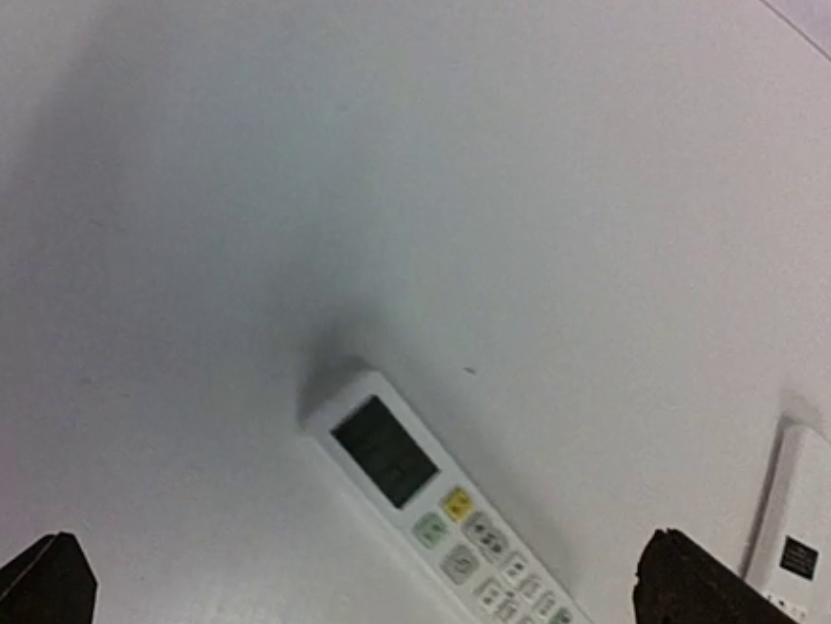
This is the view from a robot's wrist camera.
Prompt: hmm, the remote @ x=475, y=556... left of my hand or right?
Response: right

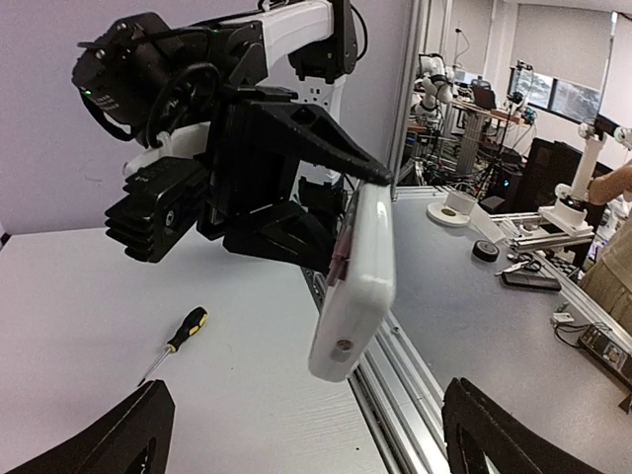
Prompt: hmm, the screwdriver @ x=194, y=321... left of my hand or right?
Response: left

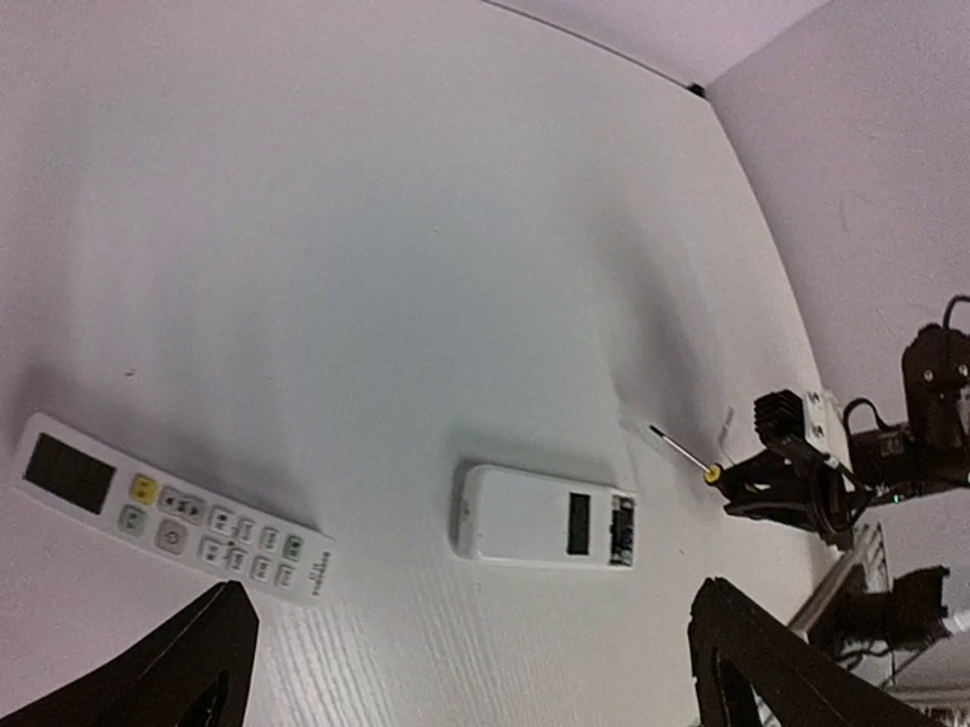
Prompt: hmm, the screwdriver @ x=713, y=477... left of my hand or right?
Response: right

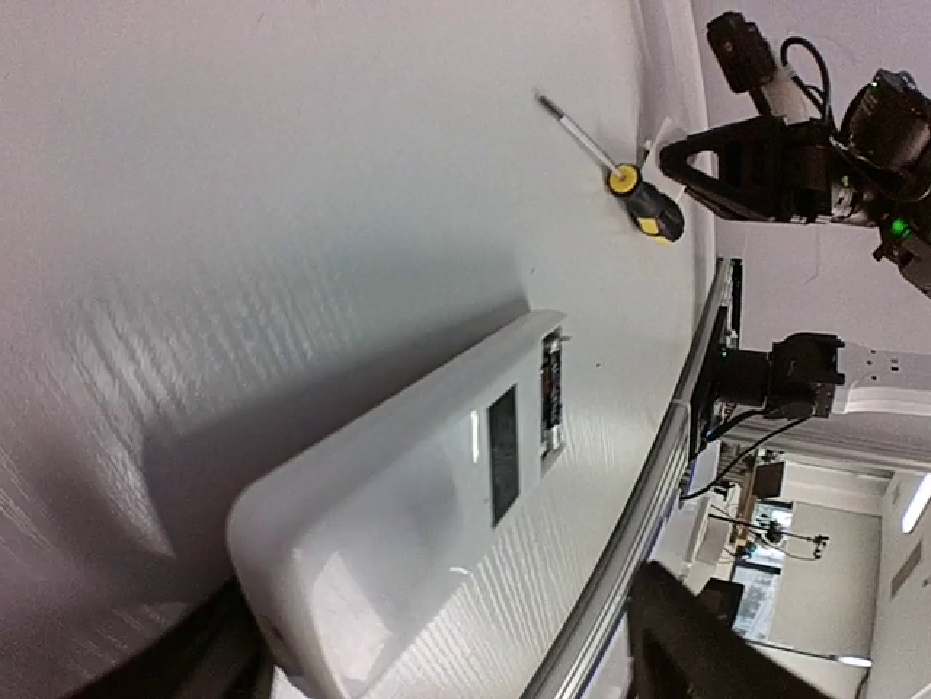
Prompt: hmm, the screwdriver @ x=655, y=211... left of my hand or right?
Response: right

